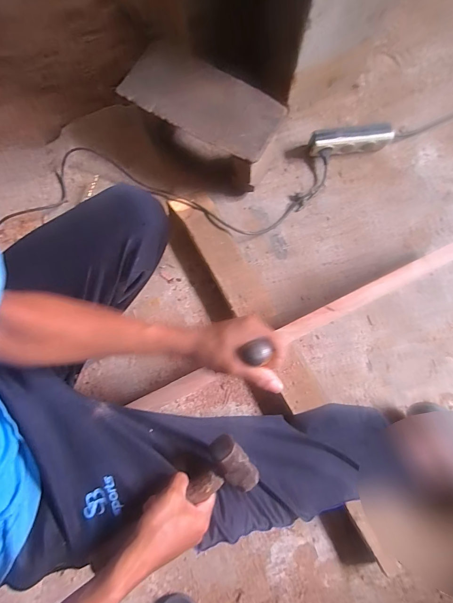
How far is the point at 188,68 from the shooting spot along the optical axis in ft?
2.29

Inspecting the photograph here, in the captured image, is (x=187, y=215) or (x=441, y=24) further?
(x=441, y=24)

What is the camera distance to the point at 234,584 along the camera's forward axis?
61.3cm

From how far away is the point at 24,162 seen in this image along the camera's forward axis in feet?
2.67

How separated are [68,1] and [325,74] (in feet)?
2.78

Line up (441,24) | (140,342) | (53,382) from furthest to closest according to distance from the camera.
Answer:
(441,24) > (53,382) > (140,342)

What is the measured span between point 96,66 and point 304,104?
60.9 cm

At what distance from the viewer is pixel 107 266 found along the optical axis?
39.7 cm

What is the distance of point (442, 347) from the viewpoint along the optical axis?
0.71 m

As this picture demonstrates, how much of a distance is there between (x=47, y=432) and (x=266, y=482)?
330mm

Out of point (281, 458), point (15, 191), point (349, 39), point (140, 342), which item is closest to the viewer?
point (140, 342)

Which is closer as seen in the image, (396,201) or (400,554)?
(400,554)

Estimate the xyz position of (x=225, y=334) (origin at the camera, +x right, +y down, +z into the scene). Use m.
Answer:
(-0.001, 0.038, 0.372)

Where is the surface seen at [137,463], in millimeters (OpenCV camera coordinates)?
(-125, 226, 446)

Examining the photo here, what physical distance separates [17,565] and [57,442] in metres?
0.15

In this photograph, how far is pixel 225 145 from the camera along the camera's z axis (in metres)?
0.66

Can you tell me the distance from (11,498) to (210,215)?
59.4 centimetres

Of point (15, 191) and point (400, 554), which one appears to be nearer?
point (400, 554)

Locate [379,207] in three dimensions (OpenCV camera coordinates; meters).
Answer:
(0.376, -0.231, 0.782)

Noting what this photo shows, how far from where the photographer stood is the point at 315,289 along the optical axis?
0.73m

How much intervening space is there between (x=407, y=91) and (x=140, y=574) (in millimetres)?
1158

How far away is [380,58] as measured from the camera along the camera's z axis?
2.858 feet

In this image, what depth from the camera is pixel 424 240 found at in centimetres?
75.6
